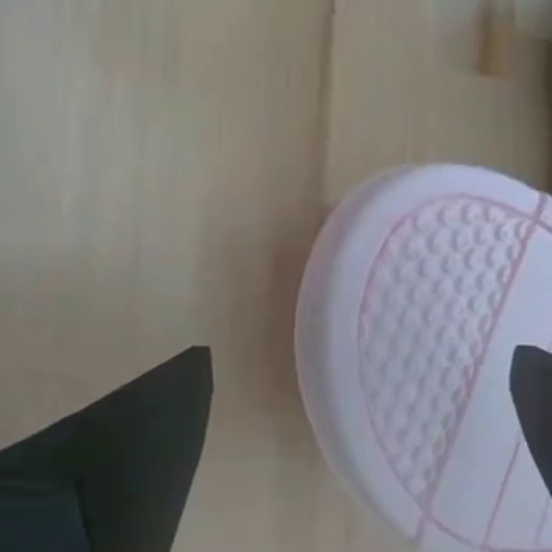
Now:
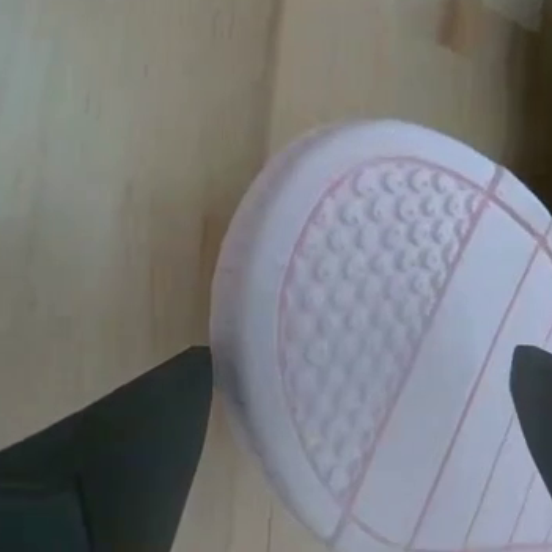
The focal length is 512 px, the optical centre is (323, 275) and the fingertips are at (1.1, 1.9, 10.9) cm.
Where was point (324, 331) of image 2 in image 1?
[397, 352]
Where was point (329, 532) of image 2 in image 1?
[412, 533]
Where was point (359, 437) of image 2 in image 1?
[432, 445]
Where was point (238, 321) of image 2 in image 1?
[322, 351]
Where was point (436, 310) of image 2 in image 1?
[494, 327]
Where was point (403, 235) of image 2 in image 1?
[460, 262]
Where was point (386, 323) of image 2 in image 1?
[450, 341]
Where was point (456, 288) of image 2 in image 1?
[511, 306]
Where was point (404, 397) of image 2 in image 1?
[471, 406]
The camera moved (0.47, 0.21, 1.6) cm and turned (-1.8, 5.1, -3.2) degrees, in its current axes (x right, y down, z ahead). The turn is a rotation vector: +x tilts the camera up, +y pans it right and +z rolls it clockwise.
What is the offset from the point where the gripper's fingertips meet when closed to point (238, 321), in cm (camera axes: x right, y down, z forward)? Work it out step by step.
Match in image 1: (322, 351)
Lens distortion: small
Without the rotation = (322, 351) rotated by (1.8, -5.1, 3.2) degrees = (273, 333)
Disparity in x = 273 - 238 = 35 px
Pixels from centre = 273 - 323 = -50 px
Depth = (focal length * move right - pixels from centre * move ahead) / disparity = (512 * 0.47 - (-50) * 1.6) / 35 = (240.64 - (-80)) / 35 = 320.64 / 35 = 9.2 cm
Right of the camera = (x - centre x) * depth / focal length = (238 - 323) * 9.2 / 512 = -1.5 cm
Down from the camera = (y - centre y) * depth / focal length = (321 - 275) * 9.2 / 512 = 0.8 cm
From the fingertips = (right, down, depth) - fingertips = (-1.5, 0.8, 9.2) - (1.1, 1.9, 10.9) = (-2.6, -1.1, -1.7) cm
If I closed now, would that point be between the fingertips? maybe
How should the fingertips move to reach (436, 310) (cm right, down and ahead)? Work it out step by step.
Match in image 1: (494, 327)
Lens distortion: small
Without the rotation = (494, 327) rotated by (1.8, -5.1, 3.2) degrees = (442, 318)
Disparity in y = 318 - 310 = 8 px, too small to triangulate
Depth ~ 11.9 cm
Right of the camera = (x - centre x) * depth / focal length = (436 - 323) * 11.9 / 512 = 2.6 cm
Down from the camera = (y - centre y) * depth / focal length = (310 - 275) * 11.9 / 512 = 0.8 cm
From the fingertips = (right, down, depth) - fingertips = (2.6, 0.8, 11.9) - (1.1, 1.9, 10.9) = (1.5, -1.1, 1.0) cm
If I closed now, would that point be between the fingertips? maybe
